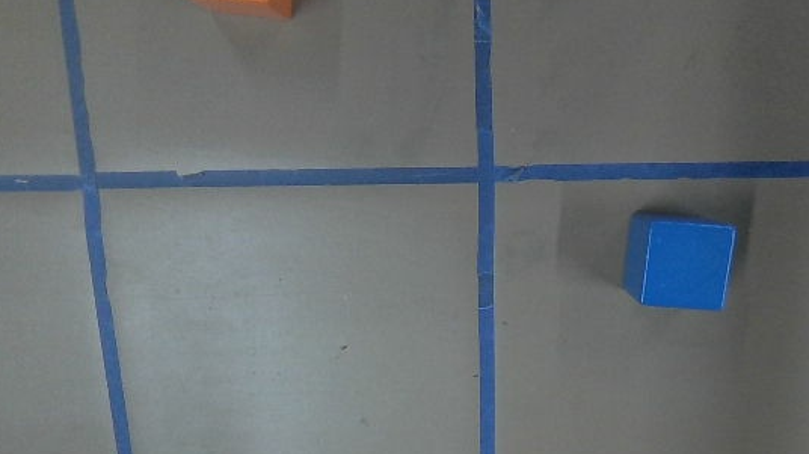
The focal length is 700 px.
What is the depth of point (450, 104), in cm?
42.5
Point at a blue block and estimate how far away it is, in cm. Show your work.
Position in the image: (678, 255)
Edges: (627, 256), (729, 269)
Size in the image = √((729 - 627)² + (269 - 256)²) = 103 px
True size ≈ 6.0 cm
Distance = focal length × true size / size in the image = 700 × 6.0 / 103 = 40.8 cm
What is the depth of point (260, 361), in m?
0.463
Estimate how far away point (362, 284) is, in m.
0.451
